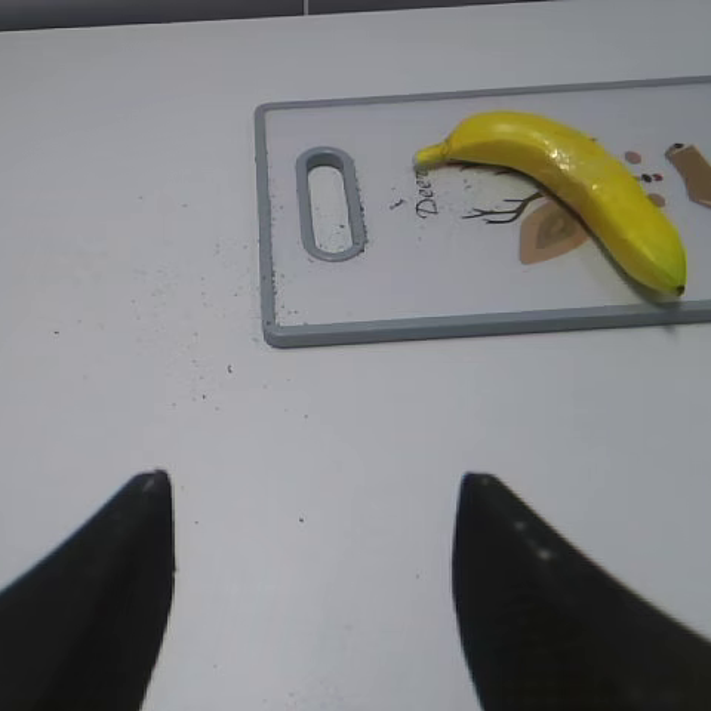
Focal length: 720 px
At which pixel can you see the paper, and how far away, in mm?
I can't find the paper in this picture.

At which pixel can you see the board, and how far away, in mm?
x=443, y=302, 433 millimetres

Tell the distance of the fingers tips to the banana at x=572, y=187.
I'd put it at 396 millimetres.

